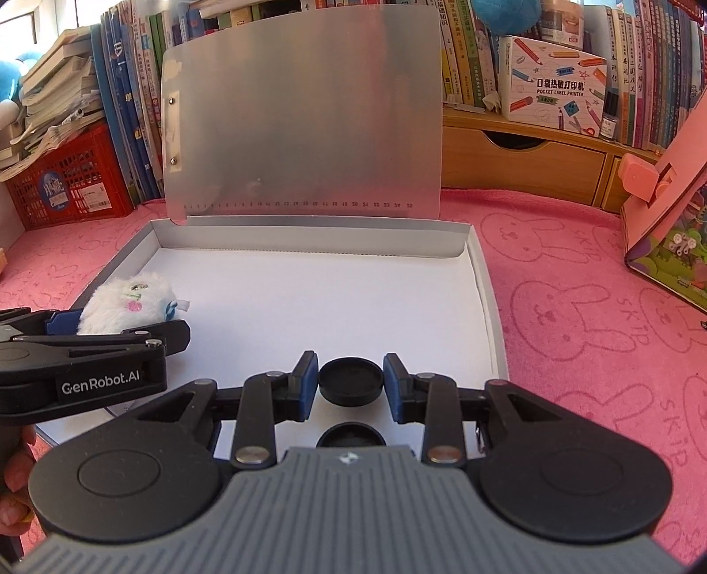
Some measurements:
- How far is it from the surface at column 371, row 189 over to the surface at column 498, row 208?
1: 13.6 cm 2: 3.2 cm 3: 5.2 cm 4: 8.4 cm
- 1
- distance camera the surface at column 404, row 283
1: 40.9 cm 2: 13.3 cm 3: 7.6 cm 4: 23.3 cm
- 4
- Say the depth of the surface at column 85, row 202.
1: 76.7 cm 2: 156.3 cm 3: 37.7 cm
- 3
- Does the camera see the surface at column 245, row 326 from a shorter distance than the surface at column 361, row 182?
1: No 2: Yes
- 2
